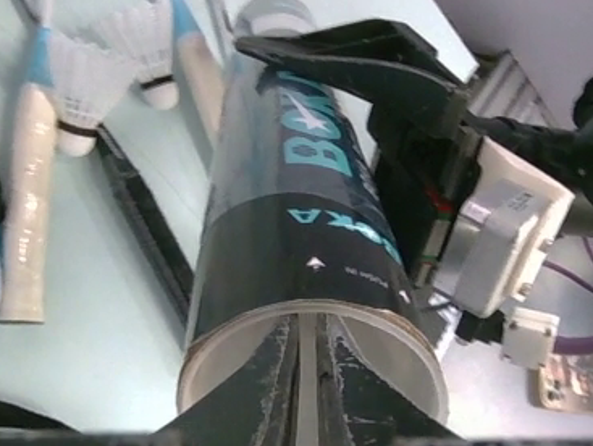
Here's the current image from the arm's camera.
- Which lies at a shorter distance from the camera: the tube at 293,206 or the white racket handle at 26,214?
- The tube
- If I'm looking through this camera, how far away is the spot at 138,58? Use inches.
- Around 19 in
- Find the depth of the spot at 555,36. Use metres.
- Around 0.77 m
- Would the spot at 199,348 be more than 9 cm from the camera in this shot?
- Yes
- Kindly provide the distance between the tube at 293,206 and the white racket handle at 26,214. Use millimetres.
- Around 283 mm
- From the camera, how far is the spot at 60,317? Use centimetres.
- Around 43 cm
